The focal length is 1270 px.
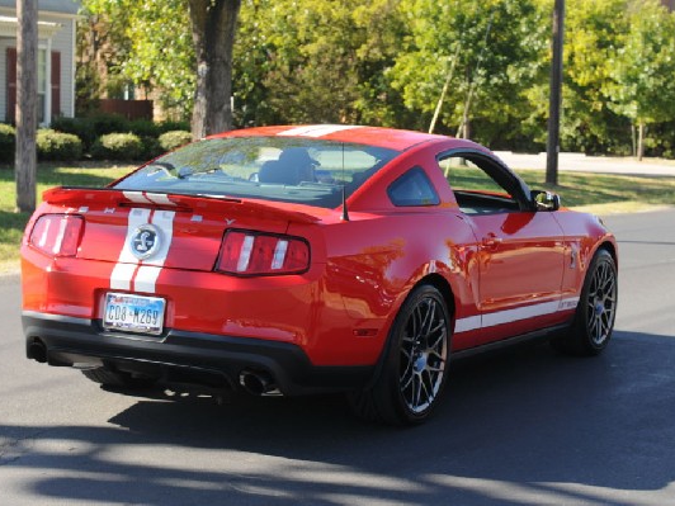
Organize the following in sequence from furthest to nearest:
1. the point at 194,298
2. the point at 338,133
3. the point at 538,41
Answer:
1. the point at 538,41
2. the point at 338,133
3. the point at 194,298

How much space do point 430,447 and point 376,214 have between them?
121cm

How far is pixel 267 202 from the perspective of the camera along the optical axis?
636 cm

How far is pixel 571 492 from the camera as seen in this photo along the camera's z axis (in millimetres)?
5747

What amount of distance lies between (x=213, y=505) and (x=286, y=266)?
122 cm

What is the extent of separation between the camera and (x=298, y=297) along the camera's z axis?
594cm

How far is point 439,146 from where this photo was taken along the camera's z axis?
7396 millimetres

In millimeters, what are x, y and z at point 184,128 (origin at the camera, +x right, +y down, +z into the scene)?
(-3973, -3231, 33032)

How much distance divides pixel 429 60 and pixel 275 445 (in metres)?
28.5

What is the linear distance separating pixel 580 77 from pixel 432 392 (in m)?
43.4

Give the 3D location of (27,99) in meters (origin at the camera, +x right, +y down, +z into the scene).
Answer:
(-4.31, -2.13, 17.65)

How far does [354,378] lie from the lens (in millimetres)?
6266

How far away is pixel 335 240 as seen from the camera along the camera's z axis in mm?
6109

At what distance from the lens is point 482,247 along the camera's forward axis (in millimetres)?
7390

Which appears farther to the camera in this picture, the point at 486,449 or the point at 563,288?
the point at 563,288

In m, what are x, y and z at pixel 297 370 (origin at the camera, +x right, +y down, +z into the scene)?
(-0.19, 0.55, 5.98)

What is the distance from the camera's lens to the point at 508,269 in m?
7.72

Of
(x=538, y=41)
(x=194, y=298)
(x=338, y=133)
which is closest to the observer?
(x=194, y=298)

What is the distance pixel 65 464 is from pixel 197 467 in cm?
61

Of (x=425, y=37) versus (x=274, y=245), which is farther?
(x=425, y=37)

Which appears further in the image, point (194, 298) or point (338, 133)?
point (338, 133)

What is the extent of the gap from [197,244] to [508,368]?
130 inches

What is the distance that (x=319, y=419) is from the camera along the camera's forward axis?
691cm
